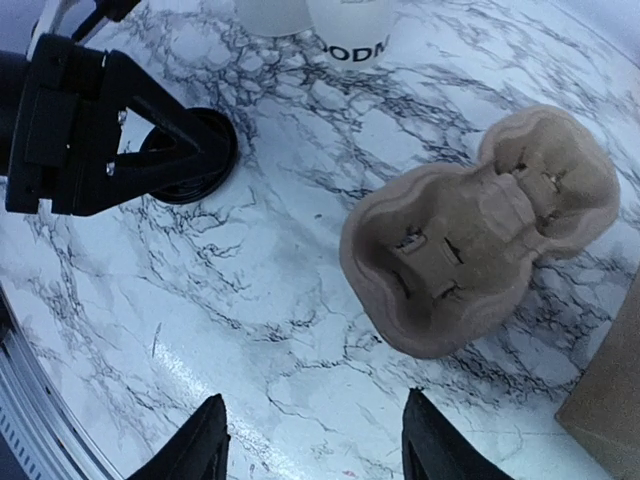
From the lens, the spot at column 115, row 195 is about 128 millimetres away.
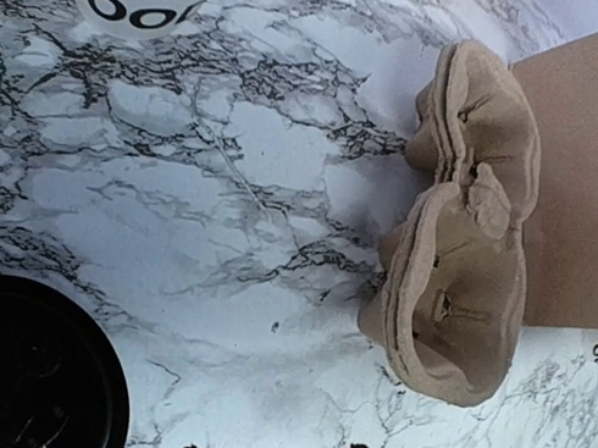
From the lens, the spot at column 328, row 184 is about 217 millimetres away.
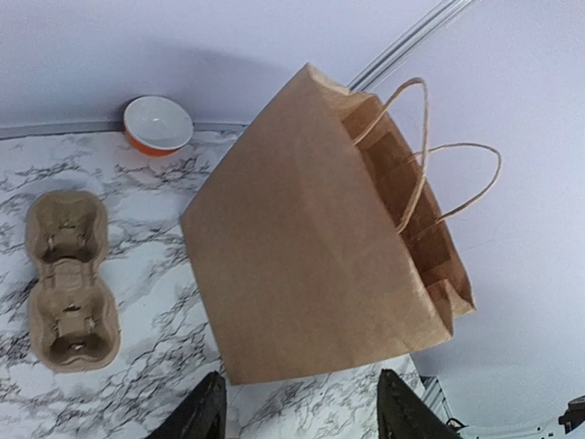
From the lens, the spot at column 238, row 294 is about 354 millimetres away.
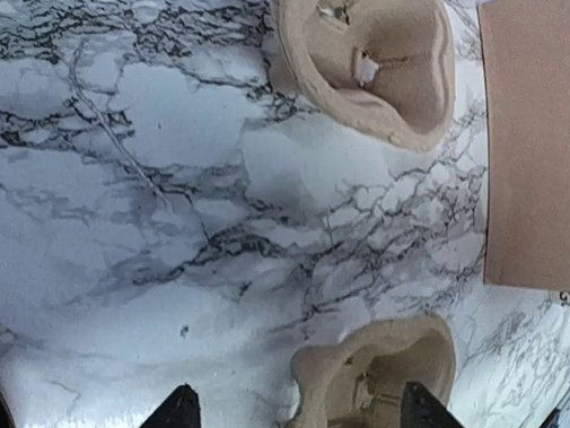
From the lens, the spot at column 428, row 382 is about 180 millimetres away.
